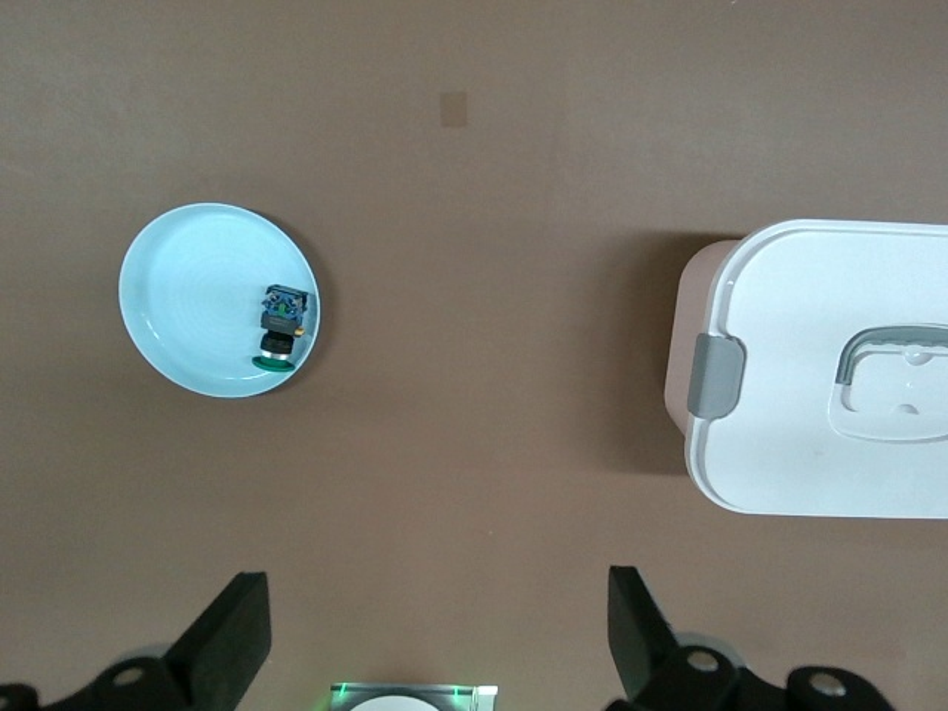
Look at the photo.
### What's the minimum gripper opening that fits around the light blue plate seen at column 185, row 319? Use a full sentence.
To fit around the light blue plate seen at column 185, row 319, the fingers should spread 0.187 metres.

### what is distance between the light blue plate seen at column 185, row 319 and the white lidded box seen at column 800, row 296
Use a full sentence.
Measured point to point, the light blue plate seen at column 185, row 319 and the white lidded box seen at column 800, row 296 are 0.538 metres apart.

### Do you think the white lidded box seen at column 800, row 296 or the light blue plate seen at column 185, row 319 is closer to the camera? Use a full sentence.
Of the white lidded box seen at column 800, row 296 and the light blue plate seen at column 185, row 319, the lower depth value goes to the white lidded box.

